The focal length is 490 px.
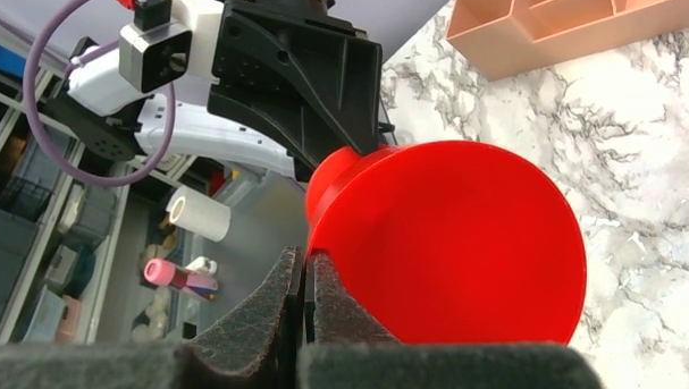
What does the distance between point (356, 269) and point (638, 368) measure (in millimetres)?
317

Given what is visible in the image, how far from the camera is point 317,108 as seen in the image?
0.290 metres

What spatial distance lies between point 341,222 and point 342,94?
167 mm

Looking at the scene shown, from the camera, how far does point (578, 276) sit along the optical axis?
15.3 cm

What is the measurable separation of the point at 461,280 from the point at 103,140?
0.519 meters

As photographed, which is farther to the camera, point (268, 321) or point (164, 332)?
point (164, 332)

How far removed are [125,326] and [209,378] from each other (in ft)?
9.186

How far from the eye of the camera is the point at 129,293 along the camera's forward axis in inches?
103.65

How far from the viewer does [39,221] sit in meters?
2.194

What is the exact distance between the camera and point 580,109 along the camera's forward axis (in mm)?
492

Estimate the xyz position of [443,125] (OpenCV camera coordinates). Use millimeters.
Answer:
(126, -89, 635)

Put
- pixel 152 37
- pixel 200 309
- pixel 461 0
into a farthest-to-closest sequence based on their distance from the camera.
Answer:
pixel 200 309, pixel 461 0, pixel 152 37

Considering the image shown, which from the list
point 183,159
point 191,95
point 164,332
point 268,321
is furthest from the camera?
point 183,159

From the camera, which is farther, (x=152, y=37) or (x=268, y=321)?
(x=152, y=37)

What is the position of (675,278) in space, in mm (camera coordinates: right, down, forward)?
(245, 62, 369)

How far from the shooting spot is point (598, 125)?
47.1 centimetres

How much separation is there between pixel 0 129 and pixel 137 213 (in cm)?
88.7

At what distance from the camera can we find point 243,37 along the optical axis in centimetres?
29.3

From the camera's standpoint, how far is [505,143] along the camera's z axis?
0.546 meters

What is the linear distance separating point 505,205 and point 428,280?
33 millimetres

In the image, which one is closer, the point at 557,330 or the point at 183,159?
the point at 557,330

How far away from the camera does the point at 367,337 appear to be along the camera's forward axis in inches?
3.14

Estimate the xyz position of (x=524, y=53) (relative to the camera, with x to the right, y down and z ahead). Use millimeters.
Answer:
(196, -153, 540)
